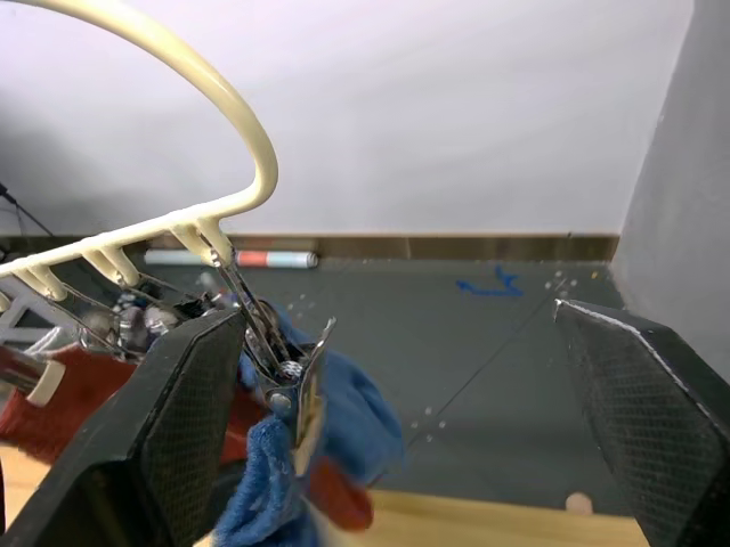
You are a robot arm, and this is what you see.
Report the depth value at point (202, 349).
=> It's 7.9 cm away.
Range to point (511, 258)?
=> Around 114.0 cm.
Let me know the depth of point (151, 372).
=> 7.1 cm, roughly.
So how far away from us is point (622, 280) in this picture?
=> Roughly 101.3 cm from the viewpoint.
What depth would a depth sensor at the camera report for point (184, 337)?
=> Point (184, 337) sits about 8.0 cm away.
